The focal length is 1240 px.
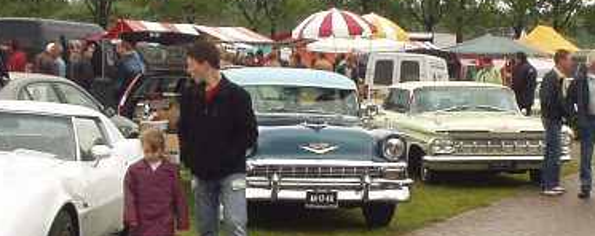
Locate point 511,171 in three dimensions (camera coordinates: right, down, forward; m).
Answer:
(2.90, 0.72, 16.68)

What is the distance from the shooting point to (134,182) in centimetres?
876

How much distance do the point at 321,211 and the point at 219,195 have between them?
5.39 metres

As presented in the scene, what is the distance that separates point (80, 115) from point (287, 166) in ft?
9.33

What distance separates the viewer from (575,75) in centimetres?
1594

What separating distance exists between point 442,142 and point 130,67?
20.3 feet

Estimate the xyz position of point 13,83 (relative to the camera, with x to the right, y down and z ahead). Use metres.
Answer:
(-3.07, -0.37, 13.68)

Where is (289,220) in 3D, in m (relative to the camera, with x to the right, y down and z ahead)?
(-0.08, 1.10, 13.29)

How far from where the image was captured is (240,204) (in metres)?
8.80

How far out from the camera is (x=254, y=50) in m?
45.7

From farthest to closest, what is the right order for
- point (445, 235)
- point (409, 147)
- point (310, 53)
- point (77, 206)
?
1. point (310, 53)
2. point (409, 147)
3. point (445, 235)
4. point (77, 206)

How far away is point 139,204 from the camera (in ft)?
28.7

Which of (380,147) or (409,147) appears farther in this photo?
(409,147)

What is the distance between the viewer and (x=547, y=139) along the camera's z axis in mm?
15908

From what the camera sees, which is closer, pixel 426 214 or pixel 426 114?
pixel 426 214

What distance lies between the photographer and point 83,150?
9456mm

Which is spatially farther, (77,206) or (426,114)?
(426,114)

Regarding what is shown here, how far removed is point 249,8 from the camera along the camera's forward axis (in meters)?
65.7

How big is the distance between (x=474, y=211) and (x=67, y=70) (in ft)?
32.0

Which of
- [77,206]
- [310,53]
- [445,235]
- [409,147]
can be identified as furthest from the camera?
[310,53]

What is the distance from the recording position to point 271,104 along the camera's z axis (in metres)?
13.8

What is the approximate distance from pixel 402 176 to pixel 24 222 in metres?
5.41

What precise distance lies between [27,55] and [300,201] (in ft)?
61.8
